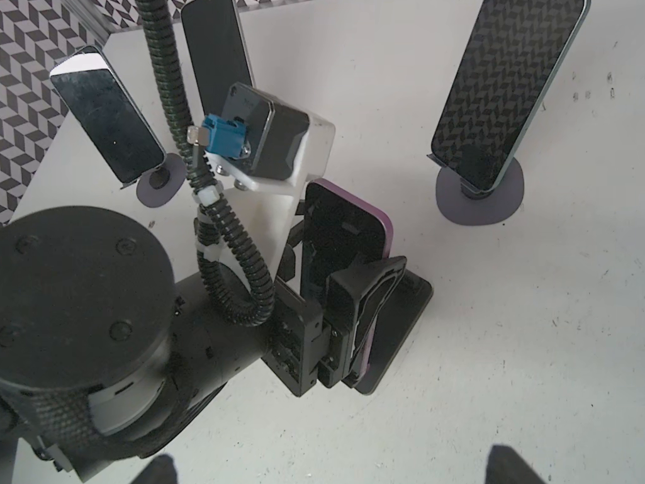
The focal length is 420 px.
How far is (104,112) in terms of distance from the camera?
0.511m

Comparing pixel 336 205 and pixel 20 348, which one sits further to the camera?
pixel 336 205

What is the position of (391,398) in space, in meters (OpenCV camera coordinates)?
(0.060, 0.129, 0.371)

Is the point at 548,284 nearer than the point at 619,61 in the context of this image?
Yes

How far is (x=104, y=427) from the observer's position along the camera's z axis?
143 mm

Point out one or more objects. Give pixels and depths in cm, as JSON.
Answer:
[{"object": "flat black plate", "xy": [398, 326], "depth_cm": 38.8}]

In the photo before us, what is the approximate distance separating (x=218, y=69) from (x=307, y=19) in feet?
0.708

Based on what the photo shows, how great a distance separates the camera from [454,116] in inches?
13.88

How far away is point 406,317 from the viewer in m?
0.389

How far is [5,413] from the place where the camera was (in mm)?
134

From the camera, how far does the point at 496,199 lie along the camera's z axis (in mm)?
406

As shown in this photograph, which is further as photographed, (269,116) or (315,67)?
(315,67)

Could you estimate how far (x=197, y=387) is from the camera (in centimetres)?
19.7

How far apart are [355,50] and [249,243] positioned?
46.3 centimetres

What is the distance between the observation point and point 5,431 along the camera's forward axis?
135 millimetres

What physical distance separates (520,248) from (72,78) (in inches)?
20.63

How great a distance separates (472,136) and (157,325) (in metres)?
0.299

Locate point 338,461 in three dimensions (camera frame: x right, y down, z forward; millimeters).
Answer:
(14, 179, 366)
